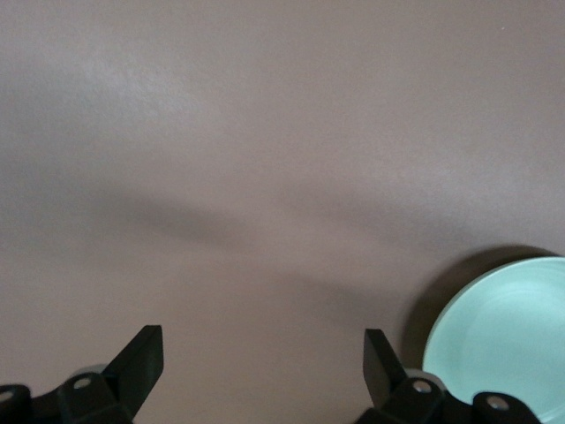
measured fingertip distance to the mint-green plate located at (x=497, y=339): 25.9 centimetres
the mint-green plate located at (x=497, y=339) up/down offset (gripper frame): down: 6.5 centimetres
